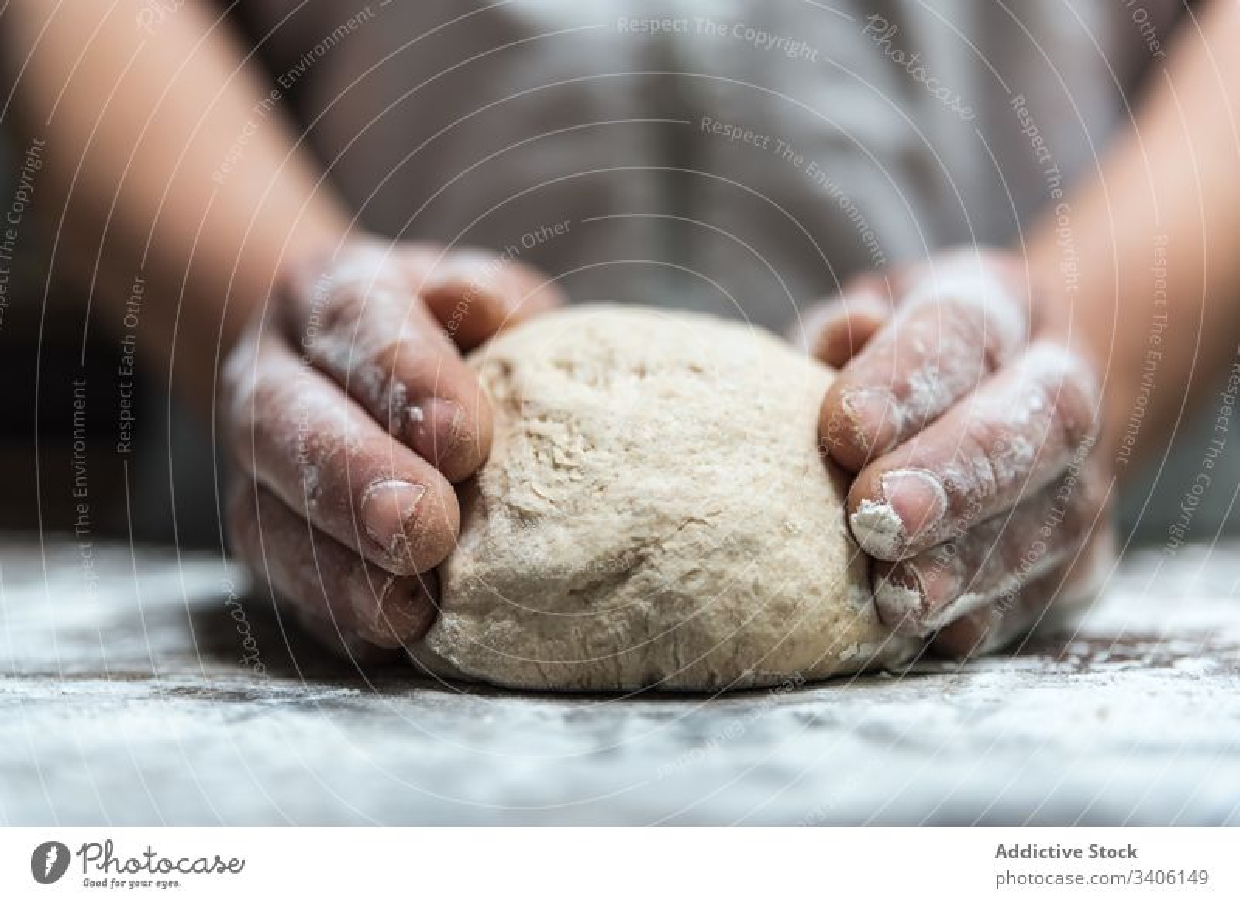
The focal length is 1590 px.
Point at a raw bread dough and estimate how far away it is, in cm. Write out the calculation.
Pixel: (654, 515)
Endpoints: (482, 473), (864, 570)
Size in pixels = √((864 - 482)² + (570 - 473)²) = 394 px
Real size ≈ 9.5 cm
Distance from the camera = focal length × real size / size in pixels = 1590 × 9.5 / 394 = 38.3 cm
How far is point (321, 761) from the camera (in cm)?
34.5
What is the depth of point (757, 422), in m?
0.40
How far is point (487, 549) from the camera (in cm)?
38.3
